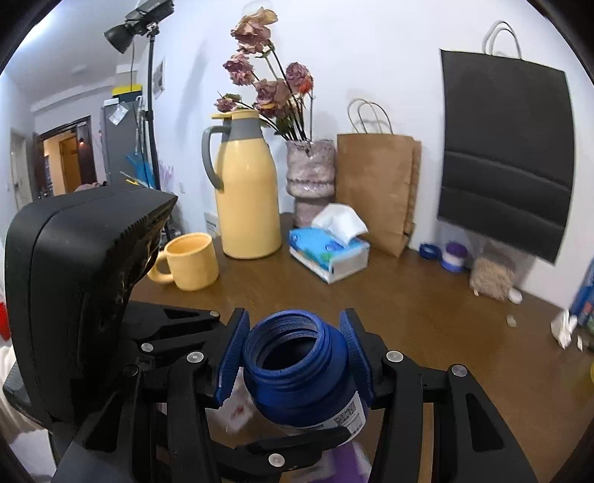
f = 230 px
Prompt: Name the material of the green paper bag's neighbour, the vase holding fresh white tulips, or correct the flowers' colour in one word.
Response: Pinkish

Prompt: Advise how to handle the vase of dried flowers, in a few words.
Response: Hold the vase upright and move gently.

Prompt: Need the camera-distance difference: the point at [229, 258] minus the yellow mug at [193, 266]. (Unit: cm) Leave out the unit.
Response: 12.3

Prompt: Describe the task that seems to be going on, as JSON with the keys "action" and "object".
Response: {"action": "gripping", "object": "blue bottle or jar without a lid"}

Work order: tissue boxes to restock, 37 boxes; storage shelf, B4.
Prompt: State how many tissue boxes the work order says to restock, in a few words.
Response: 37 boxes

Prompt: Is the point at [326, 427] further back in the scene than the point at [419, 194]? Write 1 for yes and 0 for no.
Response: 0

